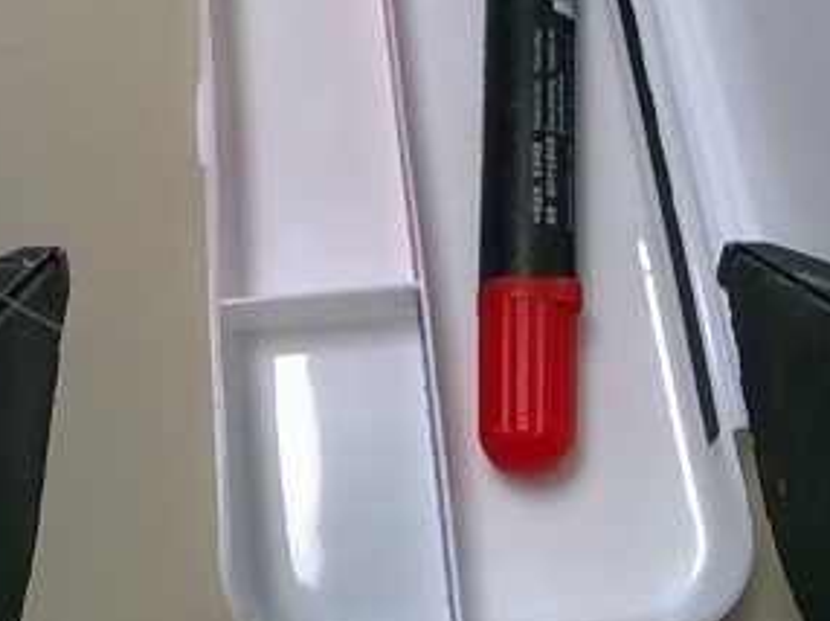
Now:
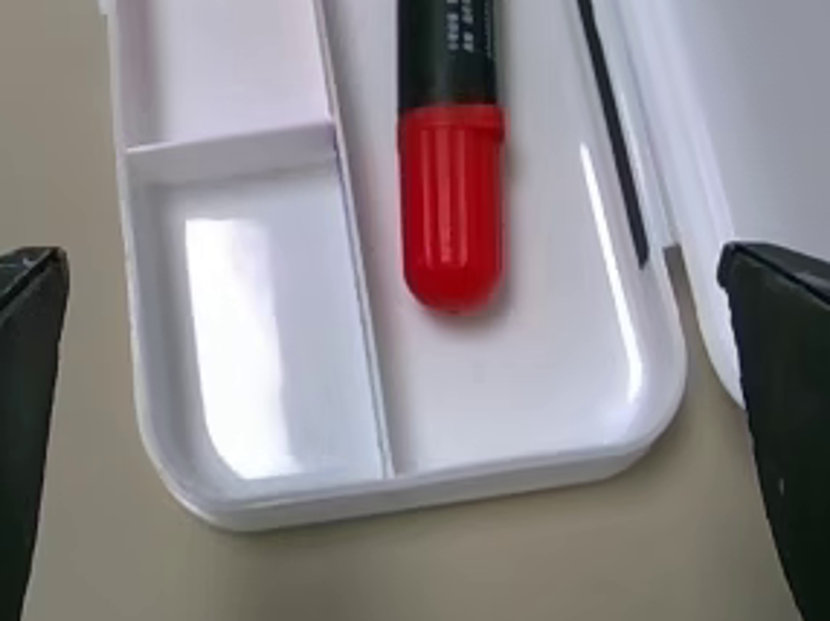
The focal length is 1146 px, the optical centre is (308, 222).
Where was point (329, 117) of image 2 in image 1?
[414, 281]
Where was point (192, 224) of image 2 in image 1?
[278, 373]
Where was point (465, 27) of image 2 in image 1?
[548, 200]
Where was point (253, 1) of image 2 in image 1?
[345, 159]
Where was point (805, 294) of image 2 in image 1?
on the gripper
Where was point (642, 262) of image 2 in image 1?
[711, 439]
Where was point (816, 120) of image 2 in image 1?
out of view
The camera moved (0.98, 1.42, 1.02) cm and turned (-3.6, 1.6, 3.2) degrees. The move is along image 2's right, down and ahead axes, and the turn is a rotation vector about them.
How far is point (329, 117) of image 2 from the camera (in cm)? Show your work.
In image 1: (414, 281)
Lens distortion: small
Without the rotation = (414, 281) rotated by (3.6, -1.6, -3.2) degrees = (383, 204)
Parallax in y = 204 − 117 = 87 px
Pixels from centre = 204 − 222 = -18 px
Depth = (focal length × move down − pixels from centre × move ahead) / parallax = (1146 × 1.42 − (-18) × 1.02) / 87 = (1627.32 − (-18.36)) / 87 = 1645.68 / 87 = 18.9 cm
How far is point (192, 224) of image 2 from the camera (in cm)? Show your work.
In image 1: (278, 373)
Lens distortion: small
Without the rotation = (278, 373) rotated by (3.6, -1.6, -3.2) degrees = (253, 303)
Parallax in y = 303 − 224 = 79 px
Pixels from centre = 303 − 222 = 81 px
Depth = (focal length × move down − pixels from centre × move ahead) / parallax = (1146 × 1.42 − 81 × 1.02) / 79 = (1627.32 − 82.62) / 79 = 1544.7 / 79 = 19.6 cm
